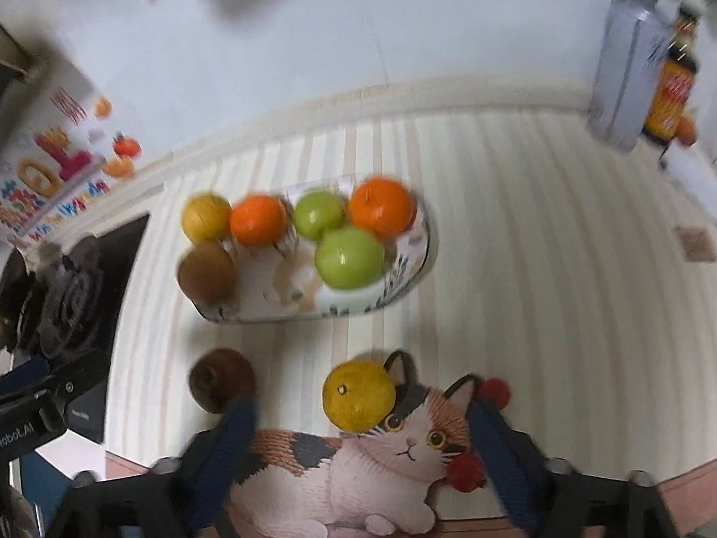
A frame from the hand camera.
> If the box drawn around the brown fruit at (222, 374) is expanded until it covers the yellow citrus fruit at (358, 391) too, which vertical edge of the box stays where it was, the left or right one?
left
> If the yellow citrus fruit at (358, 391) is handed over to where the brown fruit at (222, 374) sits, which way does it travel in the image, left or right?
left
